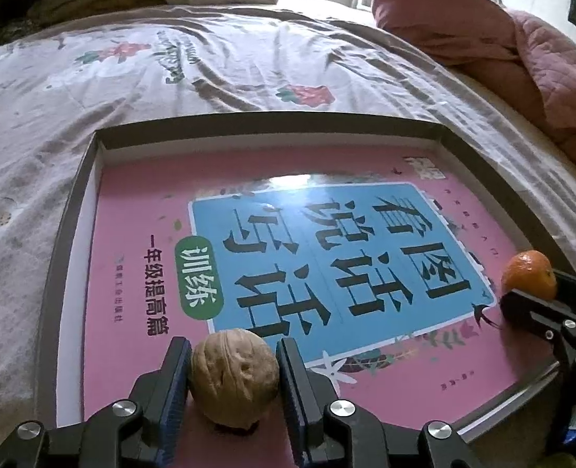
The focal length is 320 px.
Query: I want to know how far the spot at (303, 252) is from the camera. In cm, please. Reply in plain English.
Result: The photo places the spot at (303, 252) at a depth of 17cm.
Query: How distant is the spot at (303, 252) from the spot at (55, 345)? In cm, please. Reply in plain English.
Result: The straight-line distance between the spot at (55, 345) and the spot at (303, 252) is 13cm.
Query: Distance, the spot at (17, 438) to the spot at (373, 363)? In cm, please. Reply in plain English.
Result: The direct distance between the spot at (17, 438) and the spot at (373, 363) works out to 13cm.
Query: Measure the spot at (423, 211) to the spot at (375, 279), straight line. In cm, please. Reply in plain English.
Result: Measured point to point, the spot at (423, 211) and the spot at (375, 279) are 8cm apart.
Query: Camera-wise, the spot at (208, 62) or the spot at (17, 438), which is closer? Reply in plain English.
Result: Of the spot at (208, 62) and the spot at (17, 438), the shallower in depth is the spot at (17, 438).
Query: Say the depth of the spot at (423, 211). In cm, please. Reply in plain English.
Result: The spot at (423, 211) is at a depth of 22cm.
Query: Of the spot at (375, 279) and the spot at (373, 363), which is a longer way from the camera? Reply in plain English.
Result: Of the spot at (375, 279) and the spot at (373, 363), the one sitting further away is the spot at (375, 279).
